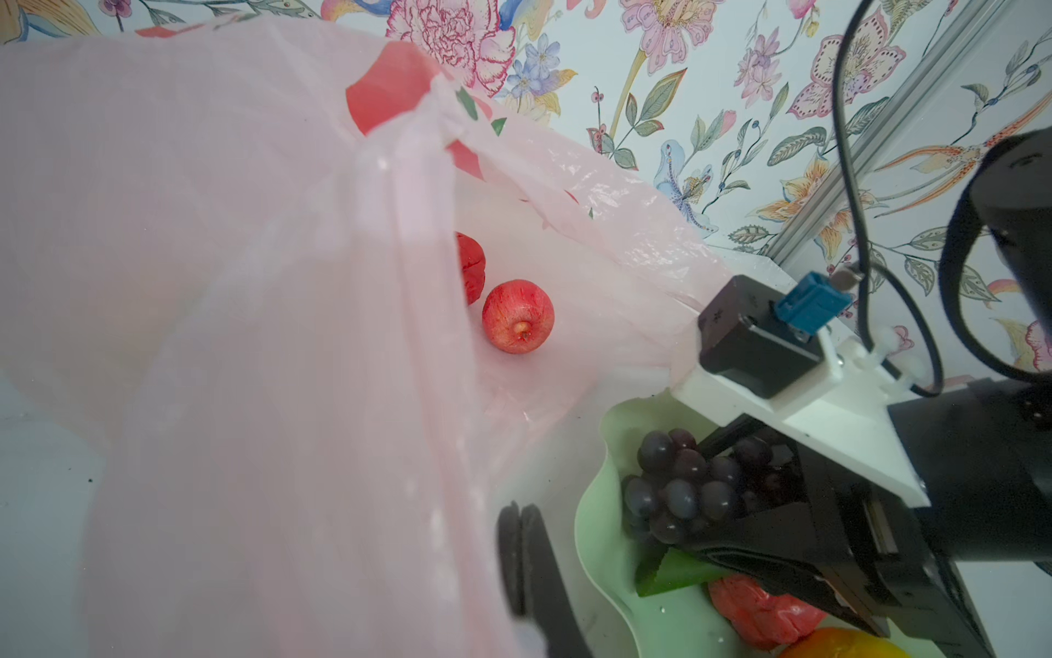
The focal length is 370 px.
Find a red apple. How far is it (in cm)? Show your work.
Position in the image: (516, 311)
Edges: (482, 316), (554, 316)
Size in the image = 554 − 482 = 72 px
Real size ≈ 5.9 cm
Depth = focal length × real size ÷ size in the image = 370 × 5.9 ÷ 72 = 30.3 cm
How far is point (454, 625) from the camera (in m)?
0.11
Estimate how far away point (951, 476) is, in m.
0.13
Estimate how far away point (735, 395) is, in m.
0.13
